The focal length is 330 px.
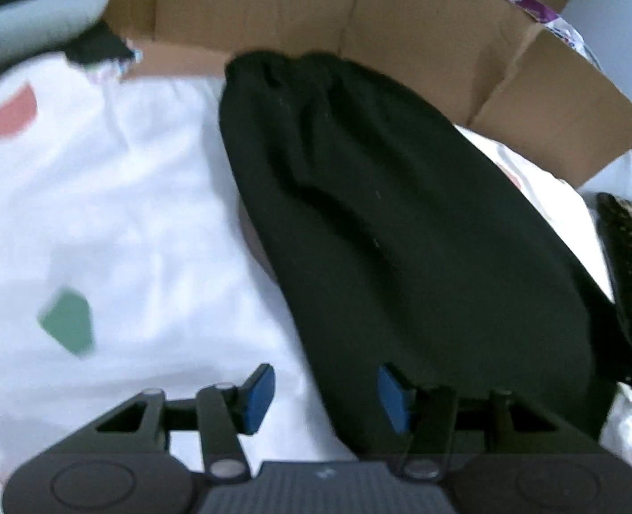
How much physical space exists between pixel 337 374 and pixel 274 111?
0.230 metres

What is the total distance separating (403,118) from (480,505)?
0.361 metres

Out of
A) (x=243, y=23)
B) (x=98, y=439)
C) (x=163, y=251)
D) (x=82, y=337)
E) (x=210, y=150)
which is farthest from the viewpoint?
(x=243, y=23)

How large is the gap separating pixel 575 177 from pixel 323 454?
0.585 m

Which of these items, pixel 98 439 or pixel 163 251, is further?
pixel 163 251

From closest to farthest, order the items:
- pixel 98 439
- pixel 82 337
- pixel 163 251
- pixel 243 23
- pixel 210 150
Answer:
pixel 98 439 → pixel 82 337 → pixel 163 251 → pixel 210 150 → pixel 243 23

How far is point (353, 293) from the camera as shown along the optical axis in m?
0.229

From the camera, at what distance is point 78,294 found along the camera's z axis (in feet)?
0.626

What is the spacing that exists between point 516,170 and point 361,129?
0.839ft

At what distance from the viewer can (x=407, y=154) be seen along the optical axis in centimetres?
30.8

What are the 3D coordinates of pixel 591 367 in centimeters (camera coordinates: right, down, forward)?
(31.4, 11.5, 25.5)

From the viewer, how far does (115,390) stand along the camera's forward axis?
16.9 centimetres

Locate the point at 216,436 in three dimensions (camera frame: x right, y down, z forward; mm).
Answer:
(-25, 42, 68)

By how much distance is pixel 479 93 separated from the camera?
386mm

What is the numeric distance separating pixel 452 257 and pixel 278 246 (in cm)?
15.1

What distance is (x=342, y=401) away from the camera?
0.639 feet

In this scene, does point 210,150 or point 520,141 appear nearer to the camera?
point 210,150

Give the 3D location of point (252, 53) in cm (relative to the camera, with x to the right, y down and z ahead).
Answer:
(-7.4, -23.3, 31.3)

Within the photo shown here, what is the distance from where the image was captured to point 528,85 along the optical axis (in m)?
0.333

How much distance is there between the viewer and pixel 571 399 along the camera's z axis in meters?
0.231

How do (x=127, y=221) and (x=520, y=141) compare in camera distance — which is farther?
(x=520, y=141)

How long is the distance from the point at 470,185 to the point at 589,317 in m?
0.225

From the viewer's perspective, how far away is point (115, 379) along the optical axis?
0.172 m
